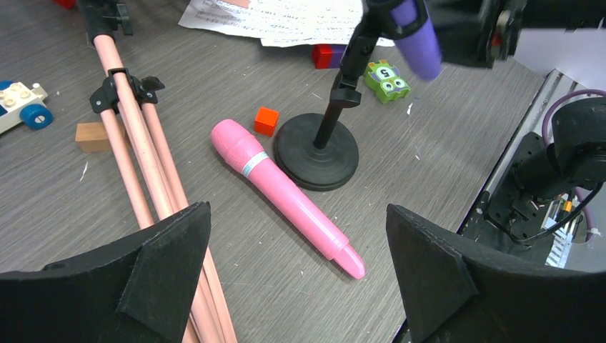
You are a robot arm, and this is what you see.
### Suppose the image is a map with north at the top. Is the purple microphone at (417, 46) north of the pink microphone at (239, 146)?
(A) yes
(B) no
(A) yes

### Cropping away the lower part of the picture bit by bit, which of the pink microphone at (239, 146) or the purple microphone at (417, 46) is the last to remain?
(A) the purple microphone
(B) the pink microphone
(A) the purple microphone

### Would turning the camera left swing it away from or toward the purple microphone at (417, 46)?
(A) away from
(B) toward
(A) away from

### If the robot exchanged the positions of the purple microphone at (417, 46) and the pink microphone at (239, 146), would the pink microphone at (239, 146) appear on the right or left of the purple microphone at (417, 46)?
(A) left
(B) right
(B) right

